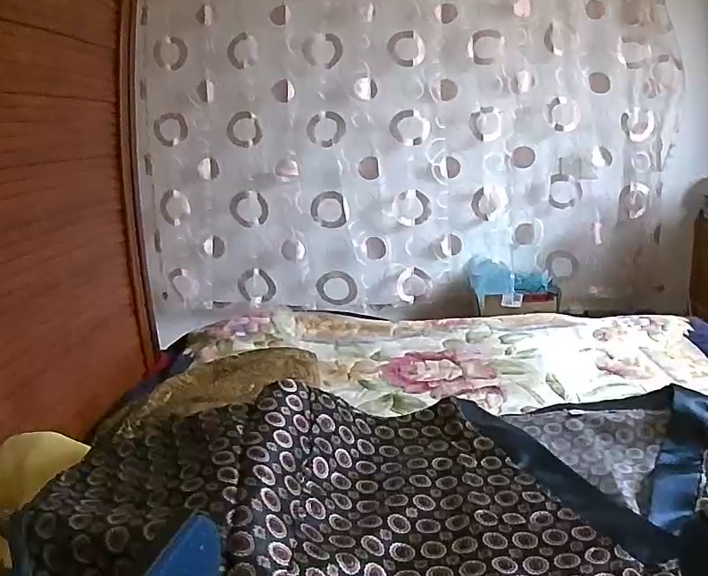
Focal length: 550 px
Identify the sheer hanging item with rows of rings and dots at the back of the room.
It is a sheer curtain.
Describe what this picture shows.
A dark cloth with a ring pattern and blue trim lies in front of a floral-covered bed, with a sheer curtain behind and reddish-brown wood paneling on the left.
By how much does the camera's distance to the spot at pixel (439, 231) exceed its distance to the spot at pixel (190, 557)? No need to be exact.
It's 2.00 m deeper.
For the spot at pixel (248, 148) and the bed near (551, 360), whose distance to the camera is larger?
The spot at pixel (248, 148) lies farther out.
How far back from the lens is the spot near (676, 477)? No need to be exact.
The depth is 0.34 m.
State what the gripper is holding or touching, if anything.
Can't tell; no gripper is clearly visible
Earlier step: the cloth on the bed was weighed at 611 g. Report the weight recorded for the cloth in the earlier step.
611 g
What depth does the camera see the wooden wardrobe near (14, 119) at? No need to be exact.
It's about 0.76 m away.
